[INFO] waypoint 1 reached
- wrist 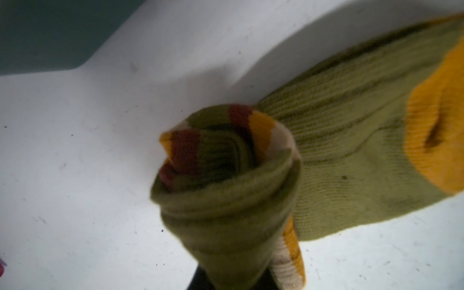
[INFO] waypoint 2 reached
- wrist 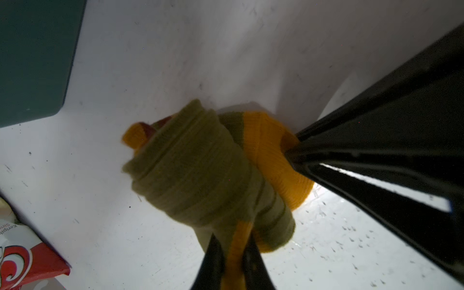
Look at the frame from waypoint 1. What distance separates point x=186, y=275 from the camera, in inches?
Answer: 5.7 inches
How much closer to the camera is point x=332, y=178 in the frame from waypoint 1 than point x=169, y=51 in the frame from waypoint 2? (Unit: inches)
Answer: 1.3 inches
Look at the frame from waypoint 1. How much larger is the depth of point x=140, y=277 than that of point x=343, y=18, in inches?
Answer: 3.9 inches
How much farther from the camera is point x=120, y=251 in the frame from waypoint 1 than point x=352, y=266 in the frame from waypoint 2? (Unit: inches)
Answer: 1.3 inches
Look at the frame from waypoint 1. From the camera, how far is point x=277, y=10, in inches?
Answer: 2.5 inches
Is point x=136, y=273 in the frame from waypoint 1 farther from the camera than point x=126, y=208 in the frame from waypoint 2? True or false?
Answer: false
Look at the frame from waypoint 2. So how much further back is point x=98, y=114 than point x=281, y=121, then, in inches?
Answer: 2.0 inches
